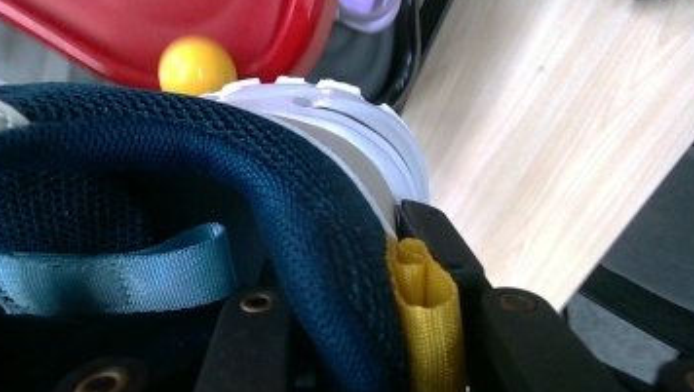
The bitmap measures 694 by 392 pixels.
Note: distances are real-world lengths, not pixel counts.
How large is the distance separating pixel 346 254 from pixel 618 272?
0.590 metres

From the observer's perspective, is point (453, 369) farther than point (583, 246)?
No

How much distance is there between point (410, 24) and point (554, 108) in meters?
0.180

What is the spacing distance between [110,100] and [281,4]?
0.406ft

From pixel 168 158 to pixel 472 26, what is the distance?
0.440 m

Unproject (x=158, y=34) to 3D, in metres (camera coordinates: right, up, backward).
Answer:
(-0.084, 0.072, -0.186)

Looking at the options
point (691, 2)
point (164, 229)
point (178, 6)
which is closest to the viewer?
point (164, 229)

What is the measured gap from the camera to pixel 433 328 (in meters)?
0.072

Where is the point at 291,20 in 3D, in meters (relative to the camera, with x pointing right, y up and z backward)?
(-0.024, 0.074, -0.180)

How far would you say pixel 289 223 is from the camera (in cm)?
7.5

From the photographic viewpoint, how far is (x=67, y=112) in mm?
75

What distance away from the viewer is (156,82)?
0.189 metres

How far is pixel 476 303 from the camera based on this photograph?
79 millimetres

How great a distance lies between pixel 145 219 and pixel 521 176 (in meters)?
0.429

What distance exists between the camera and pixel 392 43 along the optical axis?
1.234 feet

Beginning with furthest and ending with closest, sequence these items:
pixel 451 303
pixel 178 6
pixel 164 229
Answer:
pixel 178 6 → pixel 164 229 → pixel 451 303

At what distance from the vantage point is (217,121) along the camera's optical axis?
79 mm

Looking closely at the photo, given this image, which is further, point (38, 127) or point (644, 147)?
point (644, 147)

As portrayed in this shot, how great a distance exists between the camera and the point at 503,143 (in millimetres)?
457

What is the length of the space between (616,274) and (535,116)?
0.263 metres

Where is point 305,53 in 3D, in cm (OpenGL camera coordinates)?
(-1.9, 6.3, -18.9)

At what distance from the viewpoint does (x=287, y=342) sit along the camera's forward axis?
2.55 inches

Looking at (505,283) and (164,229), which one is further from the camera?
(505,283)
